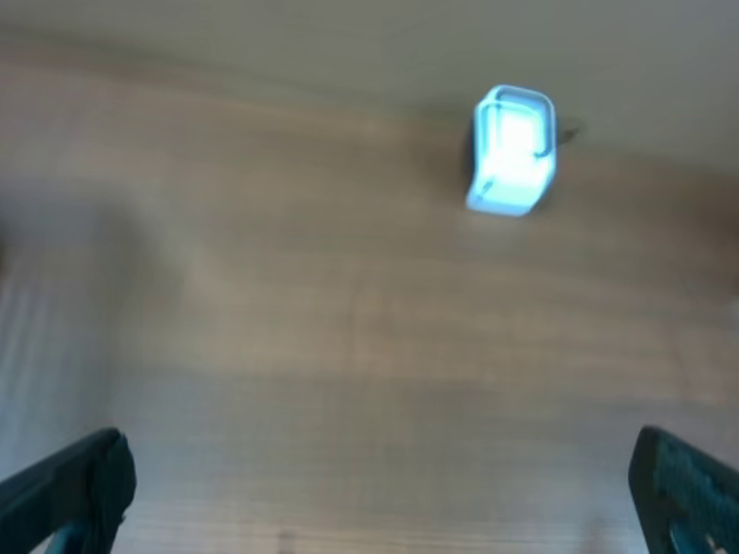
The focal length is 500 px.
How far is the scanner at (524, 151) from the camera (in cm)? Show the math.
Actual size ≈ 10.6 cm
Endpoints: (470, 148), (556, 154)
Size in pixels = sqrt((556 - 470)^2 + (154 - 148)^2) = 86 px
Distance = focal length * actual size / size in pixels = 500 * 10.6 / 86 = 61.6 cm
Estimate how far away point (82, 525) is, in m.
0.082
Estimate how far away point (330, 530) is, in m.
0.376
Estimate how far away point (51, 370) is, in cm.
39.8
